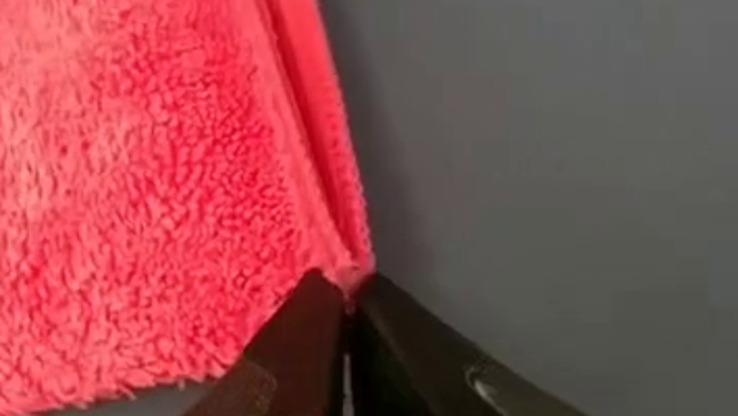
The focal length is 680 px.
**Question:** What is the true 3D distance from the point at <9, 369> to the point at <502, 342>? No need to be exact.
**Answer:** 0.09 meters

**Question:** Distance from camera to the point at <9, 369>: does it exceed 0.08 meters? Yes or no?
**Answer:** yes

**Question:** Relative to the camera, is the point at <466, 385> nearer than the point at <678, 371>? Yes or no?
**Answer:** yes

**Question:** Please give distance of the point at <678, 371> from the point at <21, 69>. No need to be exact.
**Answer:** 0.13 meters

